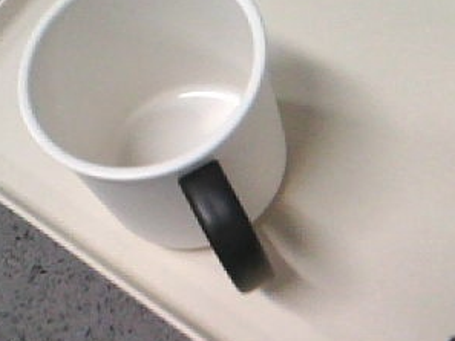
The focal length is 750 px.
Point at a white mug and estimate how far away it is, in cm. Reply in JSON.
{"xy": [146, 92], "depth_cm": 35.2}
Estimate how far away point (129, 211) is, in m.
0.29
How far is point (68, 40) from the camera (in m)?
0.30
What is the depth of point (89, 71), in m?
0.31
